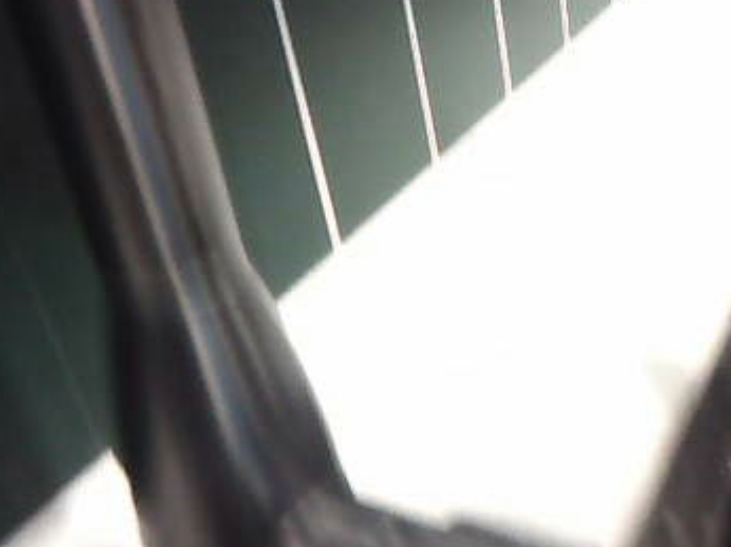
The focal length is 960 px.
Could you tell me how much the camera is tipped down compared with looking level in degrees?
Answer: 29 degrees
